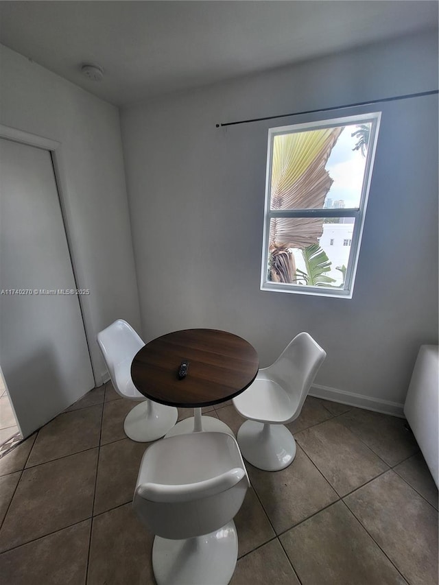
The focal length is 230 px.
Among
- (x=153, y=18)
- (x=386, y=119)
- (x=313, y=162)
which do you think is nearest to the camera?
(x=153, y=18)

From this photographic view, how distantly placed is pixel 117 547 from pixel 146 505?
0.83 metres

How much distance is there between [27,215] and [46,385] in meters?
1.32

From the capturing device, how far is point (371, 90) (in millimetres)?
1478

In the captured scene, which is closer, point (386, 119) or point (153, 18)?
point (153, 18)

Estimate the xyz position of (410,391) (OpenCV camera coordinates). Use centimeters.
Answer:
(143, 74, 171)

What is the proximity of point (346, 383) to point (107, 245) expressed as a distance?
2545 millimetres

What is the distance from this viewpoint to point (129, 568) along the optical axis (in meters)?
1.07

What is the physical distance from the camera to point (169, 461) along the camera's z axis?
107 cm

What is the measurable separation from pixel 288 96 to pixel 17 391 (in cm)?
290

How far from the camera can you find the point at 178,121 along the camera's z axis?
6.43 feet

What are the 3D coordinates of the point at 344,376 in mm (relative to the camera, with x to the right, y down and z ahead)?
(1099, 735, 1998)

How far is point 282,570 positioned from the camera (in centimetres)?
106

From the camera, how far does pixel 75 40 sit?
135 centimetres

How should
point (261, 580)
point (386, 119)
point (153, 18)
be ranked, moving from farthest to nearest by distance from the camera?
1. point (386, 119)
2. point (153, 18)
3. point (261, 580)

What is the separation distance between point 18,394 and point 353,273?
268 centimetres

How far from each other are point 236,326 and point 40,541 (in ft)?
5.95

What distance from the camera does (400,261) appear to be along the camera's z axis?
5.36 feet

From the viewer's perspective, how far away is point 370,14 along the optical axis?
1.21 metres

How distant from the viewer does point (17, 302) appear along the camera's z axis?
160 centimetres

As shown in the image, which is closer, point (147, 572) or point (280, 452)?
point (147, 572)

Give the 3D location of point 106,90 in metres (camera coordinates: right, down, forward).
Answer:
(-0.93, -1.66, 1.87)

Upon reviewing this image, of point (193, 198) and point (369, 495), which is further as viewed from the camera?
point (193, 198)
